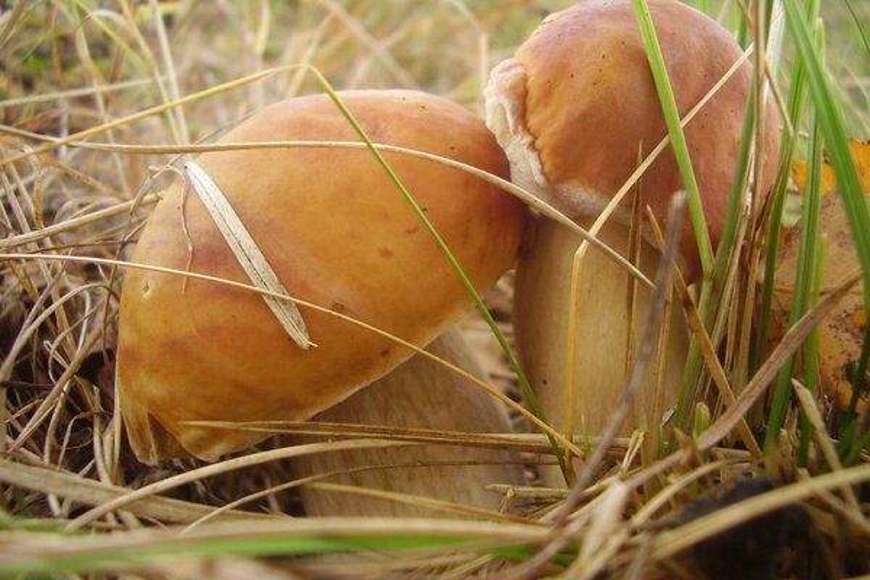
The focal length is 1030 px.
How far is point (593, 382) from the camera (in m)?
0.197
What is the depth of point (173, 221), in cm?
18.9
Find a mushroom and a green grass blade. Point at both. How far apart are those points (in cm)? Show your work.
Mushroom: pixel (326, 270), depth ≈ 17.7 cm
Green grass blade: pixel (457, 270), depth ≈ 17.6 cm
Offset across the image ≈ 2.2 cm
Depth offset = 17.7 - 17.6 = 0.1 cm
Straight-line distance = √(offset across the image² + depth offset²) = √(2.2² + 0.1²) = 2.2 cm
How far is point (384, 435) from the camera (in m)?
0.187
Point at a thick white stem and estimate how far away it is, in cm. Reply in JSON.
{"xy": [592, 335], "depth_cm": 19.8}
